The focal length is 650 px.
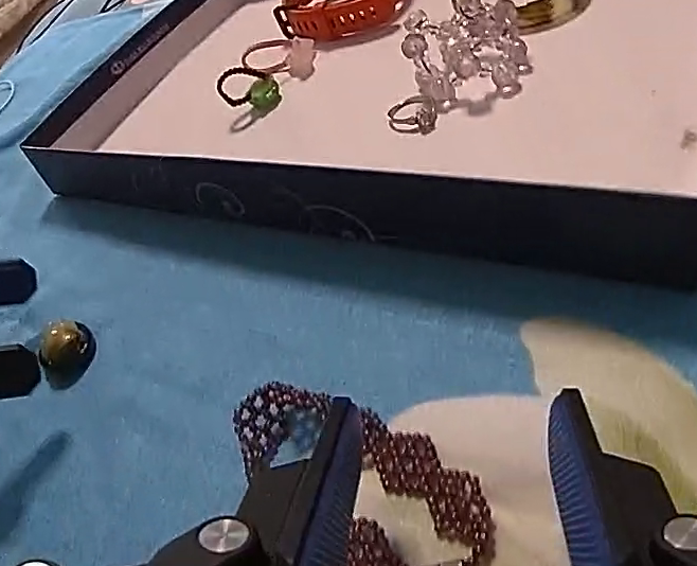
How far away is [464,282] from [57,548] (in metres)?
0.143

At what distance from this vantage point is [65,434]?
19.6 centimetres

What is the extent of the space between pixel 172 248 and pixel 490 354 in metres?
0.133

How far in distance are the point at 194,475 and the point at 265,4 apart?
297mm

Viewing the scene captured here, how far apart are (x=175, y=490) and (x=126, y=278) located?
0.319ft

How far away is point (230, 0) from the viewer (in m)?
0.378

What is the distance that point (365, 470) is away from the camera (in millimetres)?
150

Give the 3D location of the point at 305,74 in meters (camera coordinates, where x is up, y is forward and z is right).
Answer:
(0.093, 0.284, -0.021)

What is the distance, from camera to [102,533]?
0.166m

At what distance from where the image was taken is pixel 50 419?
204mm

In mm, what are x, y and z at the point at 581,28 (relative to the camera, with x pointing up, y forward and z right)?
(103, 236, 91)

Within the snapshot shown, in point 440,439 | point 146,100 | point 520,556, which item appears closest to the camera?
point 520,556

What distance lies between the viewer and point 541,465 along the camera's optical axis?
13.4 cm

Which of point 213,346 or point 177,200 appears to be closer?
point 213,346

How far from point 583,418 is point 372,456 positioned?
0.194 ft

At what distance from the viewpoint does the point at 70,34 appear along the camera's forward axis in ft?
1.691

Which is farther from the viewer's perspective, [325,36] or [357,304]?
[325,36]

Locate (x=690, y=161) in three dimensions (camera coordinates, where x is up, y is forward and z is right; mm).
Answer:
(36, 172, 100)

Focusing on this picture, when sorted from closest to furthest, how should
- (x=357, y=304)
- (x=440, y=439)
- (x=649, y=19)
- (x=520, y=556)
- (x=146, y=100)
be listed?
(x=520, y=556), (x=440, y=439), (x=357, y=304), (x=649, y=19), (x=146, y=100)

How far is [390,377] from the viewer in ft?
0.542

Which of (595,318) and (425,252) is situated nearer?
(595,318)

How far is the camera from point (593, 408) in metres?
0.137

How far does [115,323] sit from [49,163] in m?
0.109
